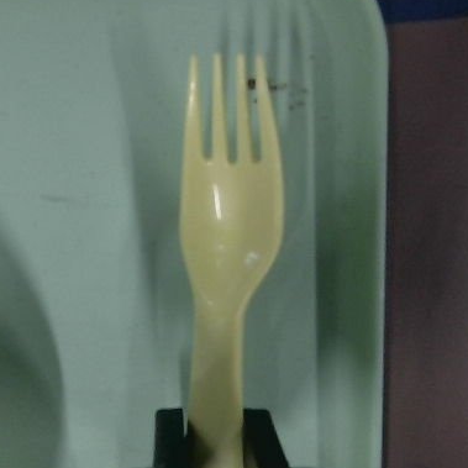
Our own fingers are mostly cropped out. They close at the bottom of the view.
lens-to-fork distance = 0.142 m
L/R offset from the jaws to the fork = 0.004 m to the right
